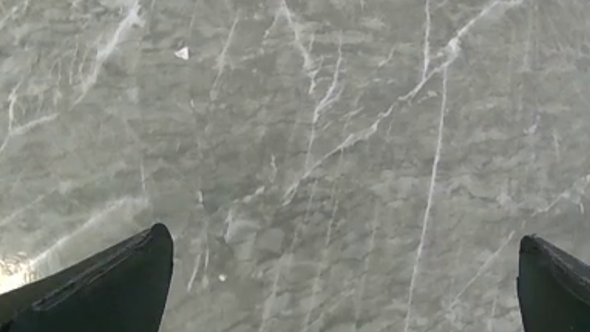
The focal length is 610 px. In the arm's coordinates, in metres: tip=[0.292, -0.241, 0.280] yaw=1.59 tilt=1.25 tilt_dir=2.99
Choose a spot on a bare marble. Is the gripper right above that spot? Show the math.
Bare marble: at (360, 44)
Going straight down, the gripper lands at: (165, 326)
Error right in the picture ≈ 0.125 m
Error up in the picture ≈ 0.228 m
Picture right, in the arm's axes = (cos(yaw), sin(yaw)) = (cos(1.59), sin(1.59)) = (-0.019, 1.000)
Picture up, in the arm's axes = (-sin(yaw), cos(yaw)) = (-1.000, -0.019)
Move = error right × picture right + error up × picture up = 0.125 × (-0.019, 1.000) + 0.228 × (-1.000, -0.019) = (-0.230, 0.121) m
Goal = tip + move = (0.292, -0.241) + (-0.230, 0.121) = (0.062, -0.120) m
Distance to move = √((-0.230)² + 0.121²) = 0.260 m
Lined up (within 0.02 m)? 0.260 ≥ 0.02, so no
